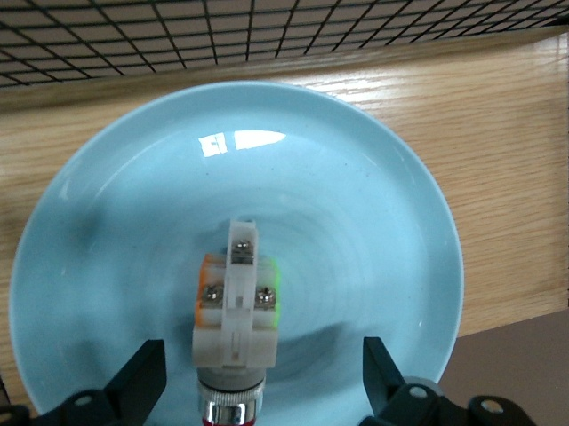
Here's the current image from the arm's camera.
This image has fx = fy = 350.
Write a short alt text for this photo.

Gripper over an electrical part on a blue plate

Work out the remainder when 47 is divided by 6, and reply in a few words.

The remainder is 5

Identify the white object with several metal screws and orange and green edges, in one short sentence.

It looks like an electrical switch contact block with screw terminals.

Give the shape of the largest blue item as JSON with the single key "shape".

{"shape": "round"}

How far away does the plate located at column 373, row 212 sit from the point where this was shot? A rough figure will do.

Approx. 16 cm

In three-dimensional space, how far apart are the spot located at column 236, row 311 and the plate located at column 373, row 212? A rough figure will do.

Approx. 8 cm

